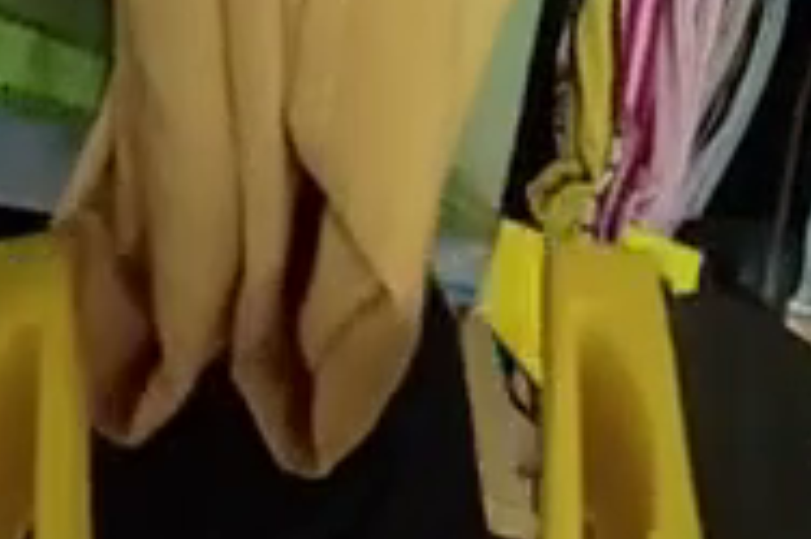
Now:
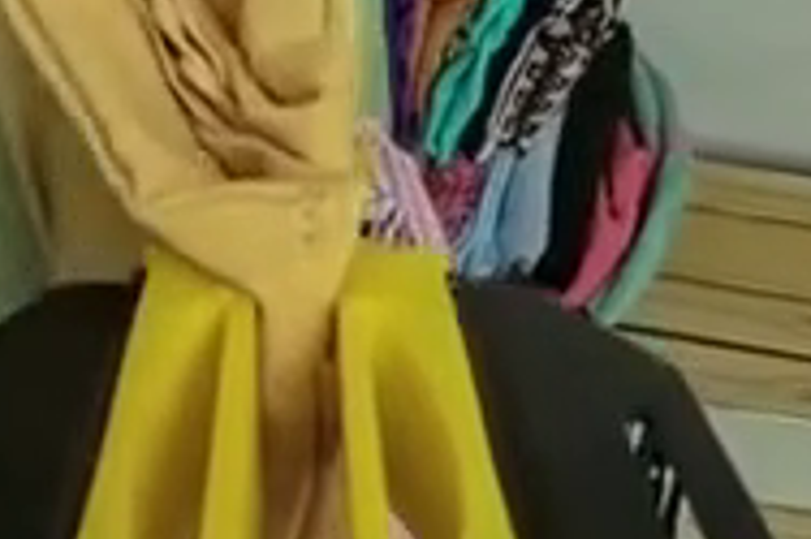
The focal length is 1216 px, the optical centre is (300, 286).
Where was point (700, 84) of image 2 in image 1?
out of view
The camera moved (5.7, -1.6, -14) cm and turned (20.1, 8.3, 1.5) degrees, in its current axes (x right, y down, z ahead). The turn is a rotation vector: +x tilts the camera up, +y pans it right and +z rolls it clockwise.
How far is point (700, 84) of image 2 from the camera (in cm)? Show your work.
Match in image 1: out of view, so can't triangulate
Estimated depth ≈ 230.7 cm
